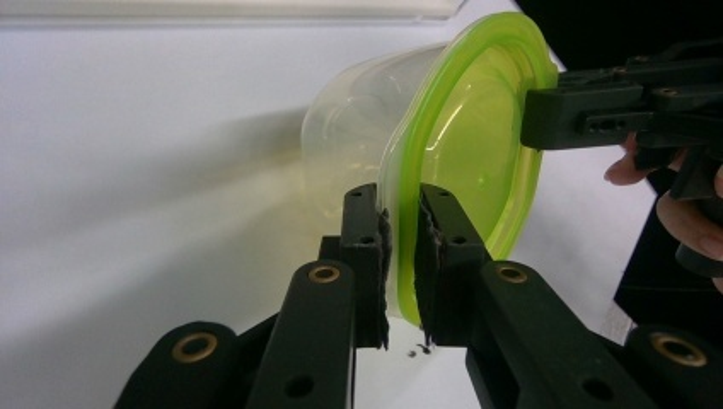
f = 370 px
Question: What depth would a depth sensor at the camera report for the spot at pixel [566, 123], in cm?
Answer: approximately 13.8 cm

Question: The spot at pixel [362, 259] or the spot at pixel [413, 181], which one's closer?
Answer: the spot at pixel [362, 259]

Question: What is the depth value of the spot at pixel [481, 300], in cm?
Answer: approximately 6.8 cm

